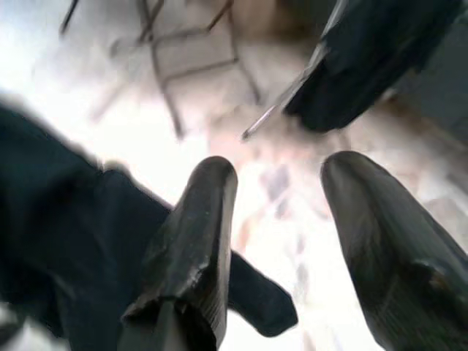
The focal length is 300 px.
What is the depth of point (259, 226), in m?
0.977
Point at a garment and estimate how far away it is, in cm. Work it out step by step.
Pixel: (376, 219)
Endpoints: (348, 269), (449, 236)
Span in pixels = sqrt((449 - 348)**2 + (269 - 236)**2) = 106 px
Actual span ~ 2.3 cm
Distance from the camera = focal length * actual span / span in pixels = 300 * 2.3 / 106 = 6.5 cm
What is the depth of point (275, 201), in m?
1.039
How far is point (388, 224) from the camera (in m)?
0.062
